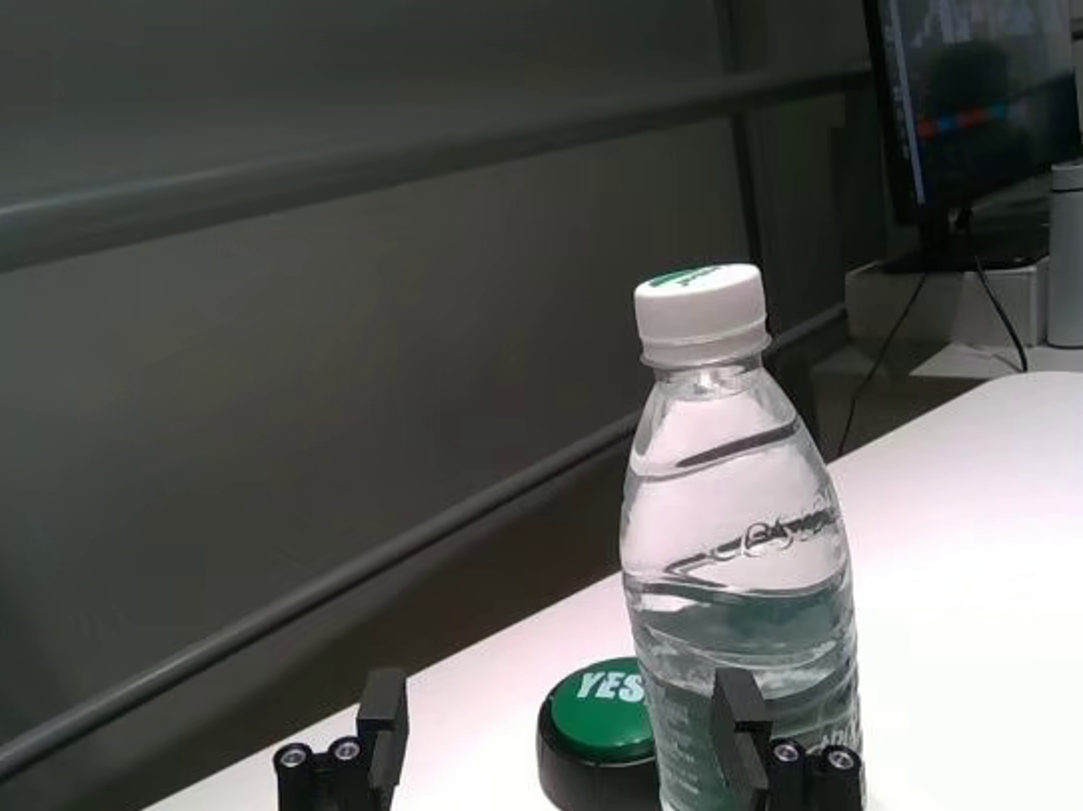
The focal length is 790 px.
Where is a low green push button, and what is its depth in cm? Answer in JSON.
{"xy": [598, 774], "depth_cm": 32.9}
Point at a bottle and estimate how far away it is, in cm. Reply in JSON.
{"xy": [732, 540], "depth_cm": 20.0}
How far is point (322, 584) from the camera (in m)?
0.732
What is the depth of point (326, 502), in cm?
93.6
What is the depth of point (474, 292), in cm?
100.7
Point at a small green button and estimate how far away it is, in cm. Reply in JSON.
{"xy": [598, 700], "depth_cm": 35.3}
